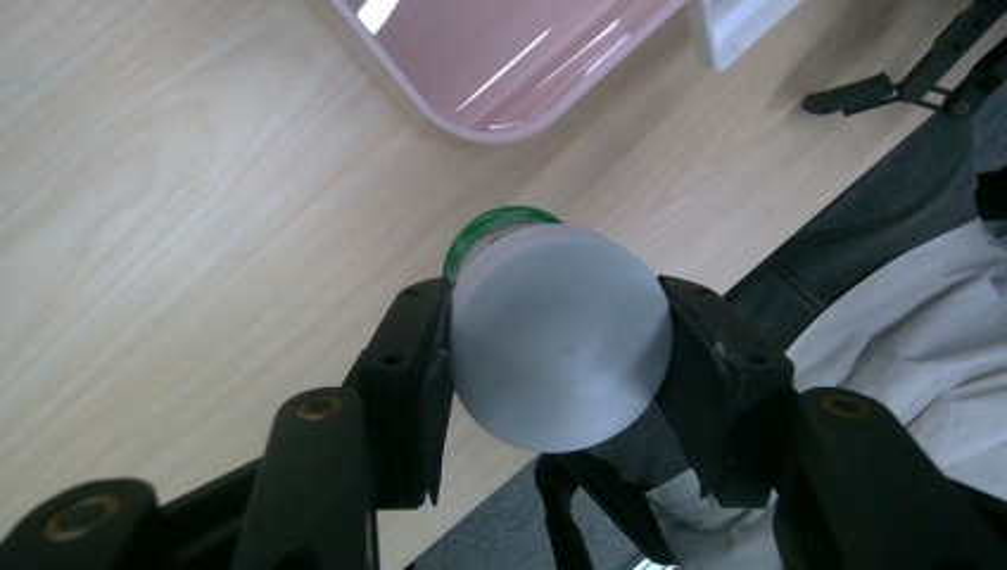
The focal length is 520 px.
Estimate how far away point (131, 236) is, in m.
0.24
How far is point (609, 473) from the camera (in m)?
0.47
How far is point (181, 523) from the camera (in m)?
0.06
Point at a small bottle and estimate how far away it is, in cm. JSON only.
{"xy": [561, 314], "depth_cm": 8.4}
